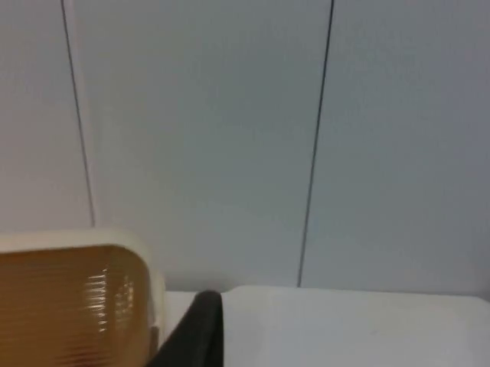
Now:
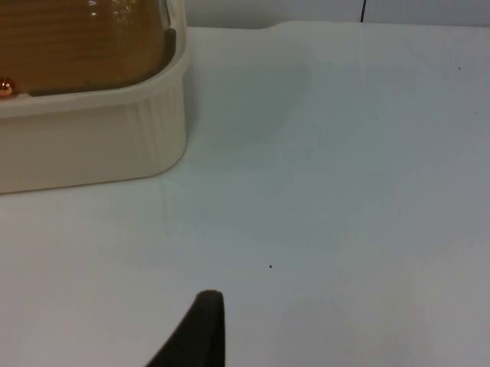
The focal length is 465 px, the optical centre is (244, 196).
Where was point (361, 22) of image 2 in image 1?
[297, 287]
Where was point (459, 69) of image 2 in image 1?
[372, 331]
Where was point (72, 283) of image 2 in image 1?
out of view
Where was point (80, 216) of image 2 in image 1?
out of view
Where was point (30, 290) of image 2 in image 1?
out of view
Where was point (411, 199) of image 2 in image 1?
out of view
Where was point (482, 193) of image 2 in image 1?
out of view
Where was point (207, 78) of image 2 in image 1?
hidden
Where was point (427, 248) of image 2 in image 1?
out of view
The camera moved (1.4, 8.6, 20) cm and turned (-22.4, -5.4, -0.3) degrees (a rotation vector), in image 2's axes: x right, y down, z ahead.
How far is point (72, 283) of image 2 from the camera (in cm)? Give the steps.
Match in image 1: out of view, so can't triangulate
Depth ≈ 44.1 cm
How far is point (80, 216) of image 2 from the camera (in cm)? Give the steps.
Match in image 1: out of view, so can't triangulate
Depth ≈ 49.4 cm
